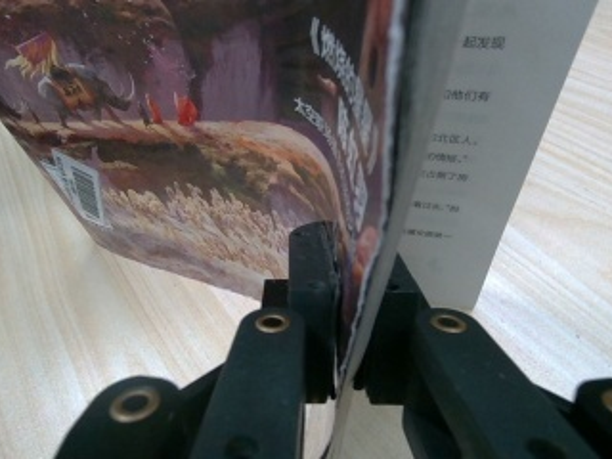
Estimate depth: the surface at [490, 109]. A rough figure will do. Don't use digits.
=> eleven centimetres
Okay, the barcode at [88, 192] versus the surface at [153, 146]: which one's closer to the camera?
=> the surface at [153, 146]
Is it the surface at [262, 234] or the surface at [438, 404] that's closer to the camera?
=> the surface at [438, 404]
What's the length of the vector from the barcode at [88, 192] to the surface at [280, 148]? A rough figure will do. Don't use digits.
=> twelve centimetres
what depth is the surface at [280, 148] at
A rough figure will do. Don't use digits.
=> nine centimetres
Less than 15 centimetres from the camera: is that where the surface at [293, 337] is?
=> yes
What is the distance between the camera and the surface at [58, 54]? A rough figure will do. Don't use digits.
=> ten centimetres
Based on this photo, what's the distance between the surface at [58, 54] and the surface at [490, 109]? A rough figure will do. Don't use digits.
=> eleven centimetres
